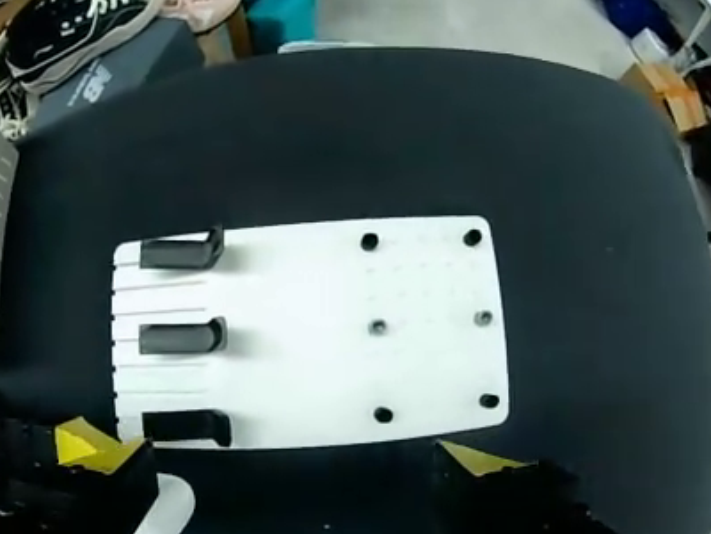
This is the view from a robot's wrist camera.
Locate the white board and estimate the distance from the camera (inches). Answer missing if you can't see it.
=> (322,278), 10.4 inches
